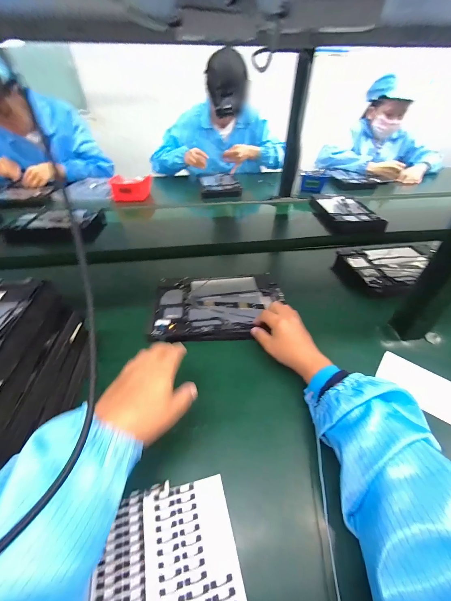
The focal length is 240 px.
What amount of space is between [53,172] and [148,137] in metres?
1.371

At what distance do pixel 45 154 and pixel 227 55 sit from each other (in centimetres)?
85.3

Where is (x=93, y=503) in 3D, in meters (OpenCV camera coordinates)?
(-0.090, 0.138, 0.165)

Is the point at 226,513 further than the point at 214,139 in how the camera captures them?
No

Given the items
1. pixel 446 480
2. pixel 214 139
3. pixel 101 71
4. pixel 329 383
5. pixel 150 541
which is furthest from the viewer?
pixel 101 71

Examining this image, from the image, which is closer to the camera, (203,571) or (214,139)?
(203,571)

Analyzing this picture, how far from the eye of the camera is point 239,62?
80.6cm

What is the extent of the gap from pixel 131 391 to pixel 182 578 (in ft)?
0.539

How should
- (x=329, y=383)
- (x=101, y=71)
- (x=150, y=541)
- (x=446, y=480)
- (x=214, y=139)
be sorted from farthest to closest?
(x=101, y=71) → (x=214, y=139) → (x=329, y=383) → (x=150, y=541) → (x=446, y=480)

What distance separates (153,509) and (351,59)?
1.943 metres

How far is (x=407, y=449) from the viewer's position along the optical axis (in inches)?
8.59

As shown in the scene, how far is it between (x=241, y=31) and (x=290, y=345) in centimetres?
69.7

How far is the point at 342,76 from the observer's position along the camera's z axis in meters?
1.330

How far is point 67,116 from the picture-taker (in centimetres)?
99.6

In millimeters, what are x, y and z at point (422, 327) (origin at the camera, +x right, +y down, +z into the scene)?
(313, 43, 385)

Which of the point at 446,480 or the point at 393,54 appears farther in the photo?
the point at 393,54

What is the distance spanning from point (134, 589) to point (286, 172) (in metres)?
1.011

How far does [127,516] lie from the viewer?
9.36 inches

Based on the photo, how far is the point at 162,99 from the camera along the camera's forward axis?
1.879 m

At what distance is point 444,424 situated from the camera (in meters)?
0.323

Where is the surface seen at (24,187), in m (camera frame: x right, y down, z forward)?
(-0.800, -0.447, 0.962)

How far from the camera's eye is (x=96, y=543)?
0.164m

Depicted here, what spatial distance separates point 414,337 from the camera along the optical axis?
399mm
